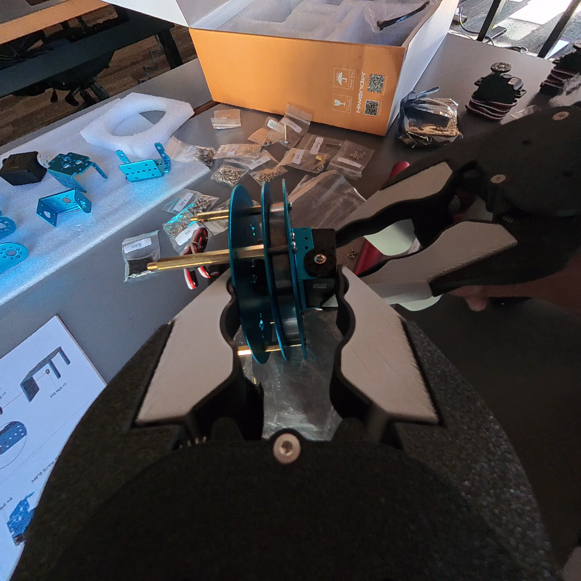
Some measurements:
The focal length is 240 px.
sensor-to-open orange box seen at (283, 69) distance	307 millimeters
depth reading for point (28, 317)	244 millimeters
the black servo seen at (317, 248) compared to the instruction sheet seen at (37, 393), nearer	the black servo
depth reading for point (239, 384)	72 millimeters
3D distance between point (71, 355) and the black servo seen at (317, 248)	244 millimeters
